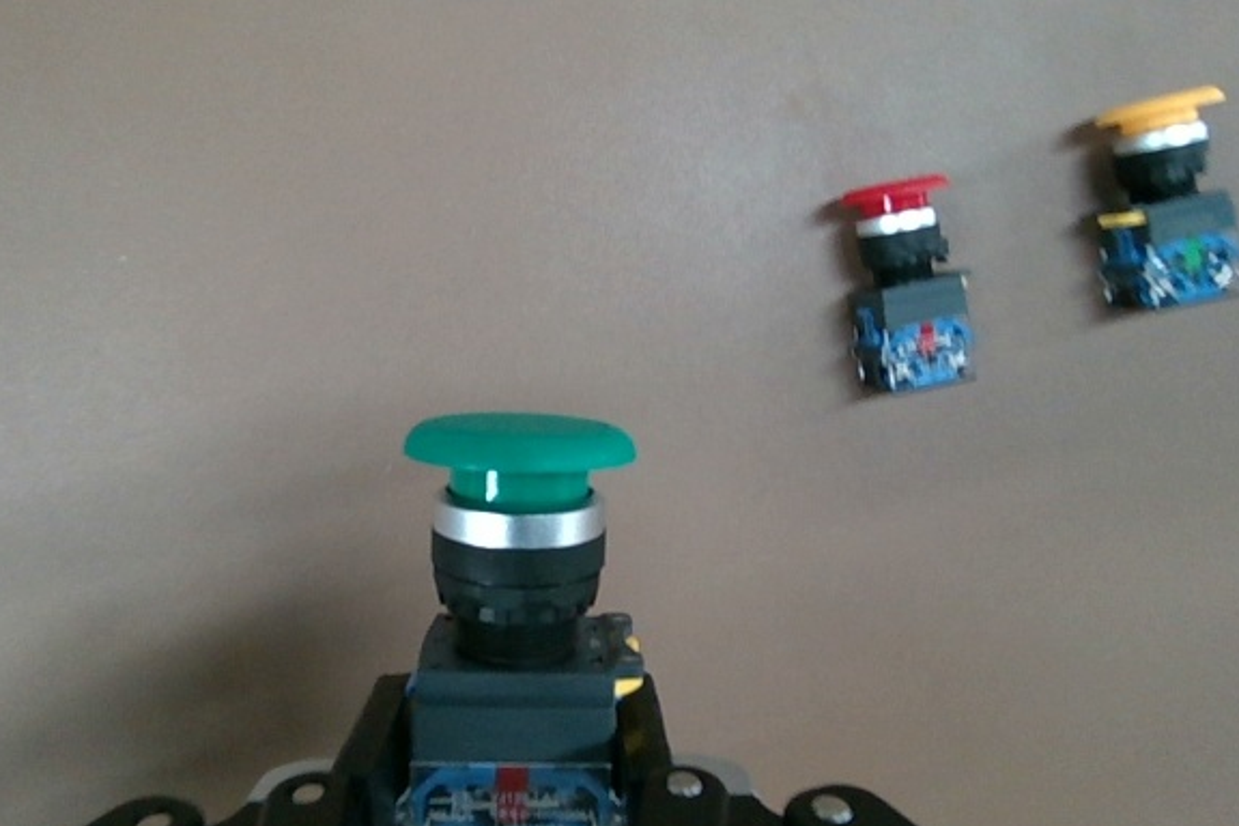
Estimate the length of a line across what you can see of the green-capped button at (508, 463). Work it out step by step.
True size: about 3.2 cm
Endpoints: (429, 463), (627, 463)
Apparent size = 627 - 429 = 198 px
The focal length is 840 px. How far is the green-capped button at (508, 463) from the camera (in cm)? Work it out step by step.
Distance from the camera = focal length * true size / apparent size = 840 * 3.2 / 198 = 13.6 cm
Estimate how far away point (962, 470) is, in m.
0.341
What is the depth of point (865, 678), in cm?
34.9
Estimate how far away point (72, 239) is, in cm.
31.8
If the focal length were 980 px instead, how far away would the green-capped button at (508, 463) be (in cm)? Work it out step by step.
Distance from the camera = focal length * true size / apparent size = 980 * 3.2 / 198 = 15.8 cm
